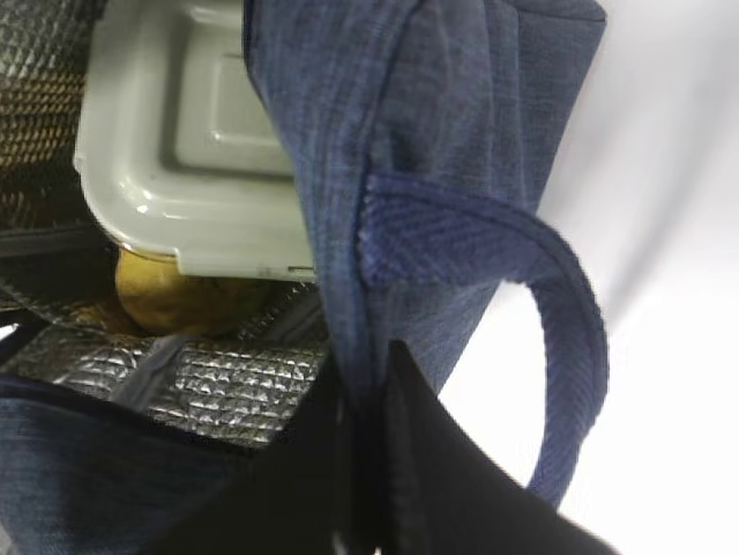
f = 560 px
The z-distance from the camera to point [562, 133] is 24cm.
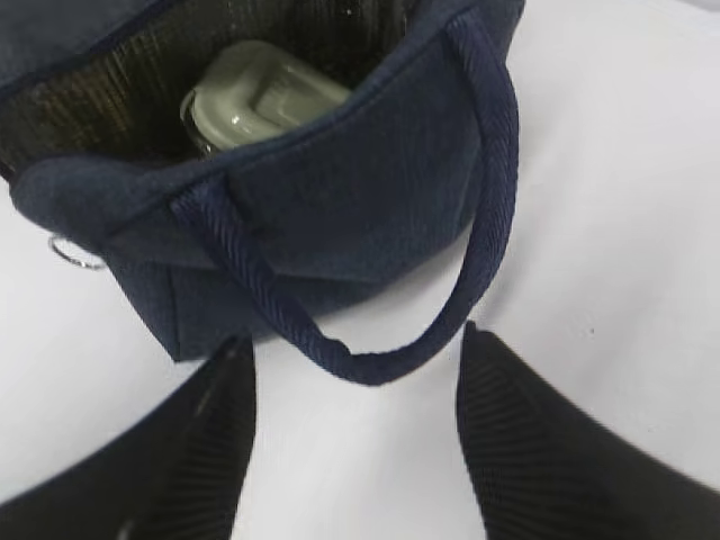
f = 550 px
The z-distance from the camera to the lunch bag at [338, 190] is 19cm.
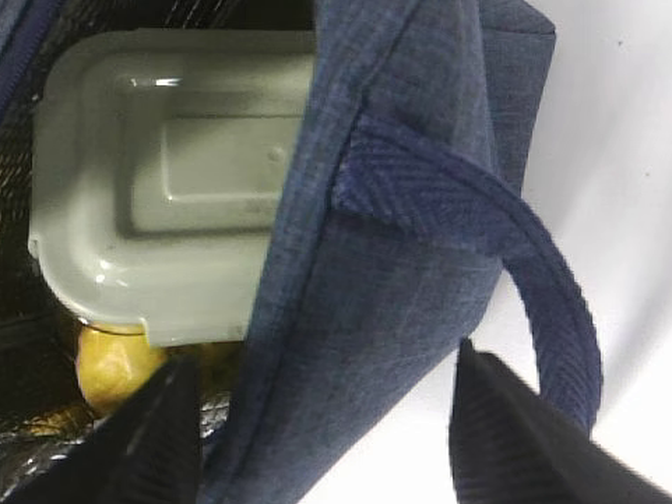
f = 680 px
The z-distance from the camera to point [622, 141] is 26cm.
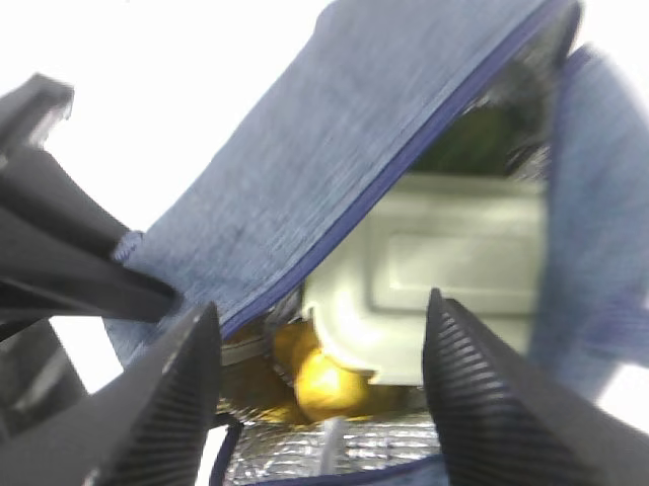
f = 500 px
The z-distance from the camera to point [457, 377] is 10cm.
